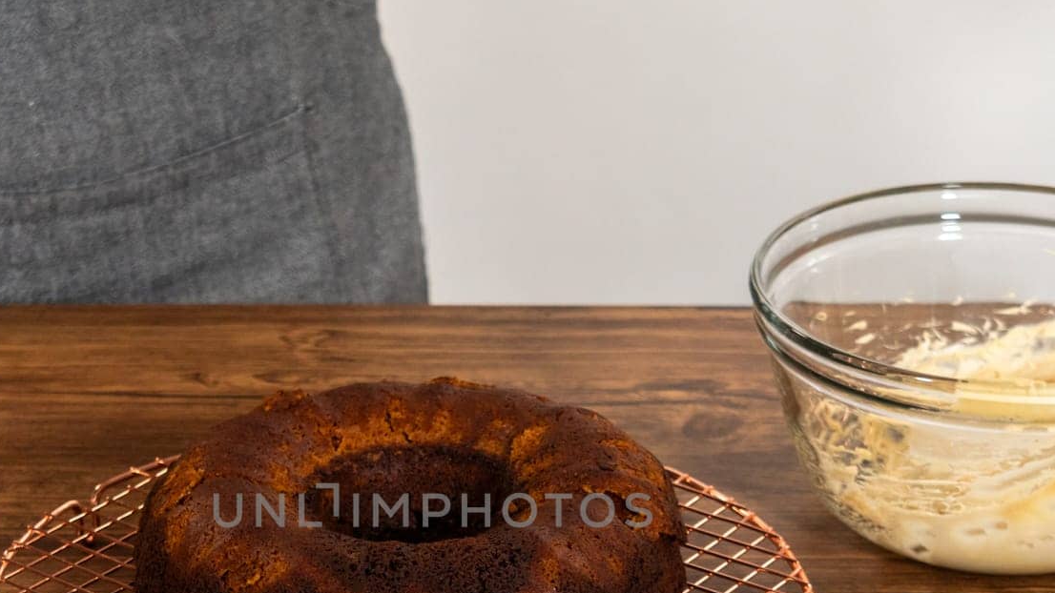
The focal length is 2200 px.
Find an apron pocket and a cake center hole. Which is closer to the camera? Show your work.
Apron pocket: at (161, 233), depth ~ 129.6 cm
Cake center hole: at (411, 493), depth ~ 95.2 cm
Depths: 95.2 < 129.6
Answer: cake center hole
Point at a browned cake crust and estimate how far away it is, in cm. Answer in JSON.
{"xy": [410, 576], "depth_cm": 84.8}
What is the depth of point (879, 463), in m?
0.946
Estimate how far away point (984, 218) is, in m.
1.084
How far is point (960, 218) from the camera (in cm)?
108.6
